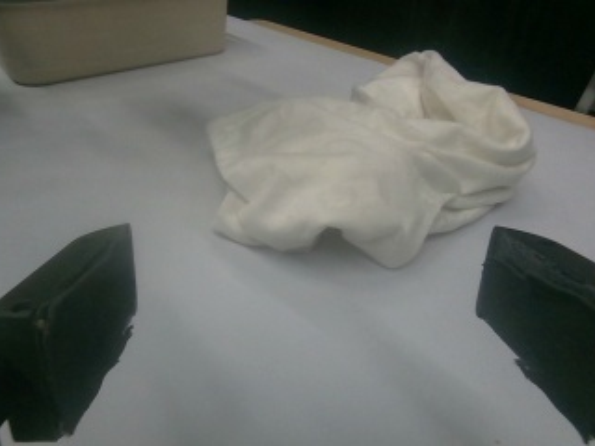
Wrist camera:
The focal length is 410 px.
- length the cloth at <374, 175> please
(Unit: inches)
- 7.6 inches
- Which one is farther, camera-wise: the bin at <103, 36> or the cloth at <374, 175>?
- the bin
